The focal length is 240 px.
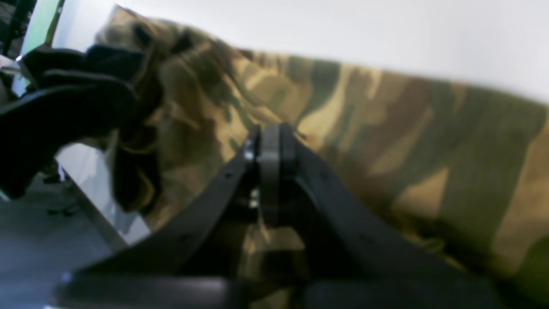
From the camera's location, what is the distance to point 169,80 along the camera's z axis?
18.2cm

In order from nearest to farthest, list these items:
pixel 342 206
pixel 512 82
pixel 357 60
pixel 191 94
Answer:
pixel 342 206
pixel 512 82
pixel 357 60
pixel 191 94

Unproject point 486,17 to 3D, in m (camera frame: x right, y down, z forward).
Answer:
(0.094, -0.061, 0.103)

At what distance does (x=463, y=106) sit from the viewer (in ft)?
0.340

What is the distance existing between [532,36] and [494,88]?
0.024m

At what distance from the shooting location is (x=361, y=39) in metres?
0.134

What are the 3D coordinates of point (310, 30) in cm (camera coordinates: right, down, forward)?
(2.3, -8.2, 15.4)

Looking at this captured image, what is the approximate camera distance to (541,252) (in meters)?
0.078

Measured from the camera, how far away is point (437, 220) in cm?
9.2

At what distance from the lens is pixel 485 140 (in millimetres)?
97

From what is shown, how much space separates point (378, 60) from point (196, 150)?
14.1cm

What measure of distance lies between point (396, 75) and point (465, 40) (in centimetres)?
3.1

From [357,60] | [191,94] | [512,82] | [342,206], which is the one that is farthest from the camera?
[191,94]

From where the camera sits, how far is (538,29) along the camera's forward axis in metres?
0.093

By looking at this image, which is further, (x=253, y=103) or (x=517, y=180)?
(x=253, y=103)

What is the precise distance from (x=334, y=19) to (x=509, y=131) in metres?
0.107

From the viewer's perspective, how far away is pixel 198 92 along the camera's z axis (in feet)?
0.611

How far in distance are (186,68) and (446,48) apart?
0.548 feet

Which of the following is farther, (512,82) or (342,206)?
(512,82)

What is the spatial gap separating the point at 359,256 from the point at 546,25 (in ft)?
0.408

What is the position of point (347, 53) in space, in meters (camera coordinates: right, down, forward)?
(0.042, -0.059, 0.138)

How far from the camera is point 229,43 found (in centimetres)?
19.1

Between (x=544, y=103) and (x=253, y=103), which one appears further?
(x=253, y=103)
